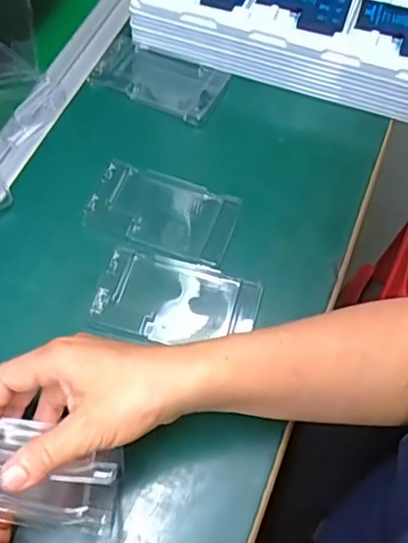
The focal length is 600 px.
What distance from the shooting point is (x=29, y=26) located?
642mm

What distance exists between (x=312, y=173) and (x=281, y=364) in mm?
249

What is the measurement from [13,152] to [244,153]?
21.2cm

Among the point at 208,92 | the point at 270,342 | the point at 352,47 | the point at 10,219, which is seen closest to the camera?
the point at 270,342

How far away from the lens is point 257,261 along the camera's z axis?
20.15 inches

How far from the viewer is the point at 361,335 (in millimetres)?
396

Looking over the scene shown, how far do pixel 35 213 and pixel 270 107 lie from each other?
0.270m

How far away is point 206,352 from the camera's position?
1.200 ft

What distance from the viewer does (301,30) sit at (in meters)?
0.579

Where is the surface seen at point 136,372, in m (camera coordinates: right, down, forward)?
(-0.040, 0.059, 0.351)

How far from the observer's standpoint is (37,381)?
1.183ft

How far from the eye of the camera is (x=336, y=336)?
39.3cm

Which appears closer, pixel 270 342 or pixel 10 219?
pixel 270 342

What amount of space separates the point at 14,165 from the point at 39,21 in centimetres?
45.9

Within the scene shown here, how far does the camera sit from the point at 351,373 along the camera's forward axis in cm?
39.6

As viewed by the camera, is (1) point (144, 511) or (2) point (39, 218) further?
(2) point (39, 218)

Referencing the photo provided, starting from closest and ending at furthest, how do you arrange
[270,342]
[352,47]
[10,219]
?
1. [270,342]
2. [10,219]
3. [352,47]

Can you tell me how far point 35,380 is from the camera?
0.361 meters

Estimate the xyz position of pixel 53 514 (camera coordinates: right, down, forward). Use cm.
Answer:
(-8.6, 13.9, 34.1)

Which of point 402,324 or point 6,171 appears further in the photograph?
point 6,171

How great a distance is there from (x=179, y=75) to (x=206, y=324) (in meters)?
0.294

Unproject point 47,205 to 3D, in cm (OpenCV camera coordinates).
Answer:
(-13.7, -5.8, 51.7)

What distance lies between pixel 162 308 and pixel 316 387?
0.476 feet
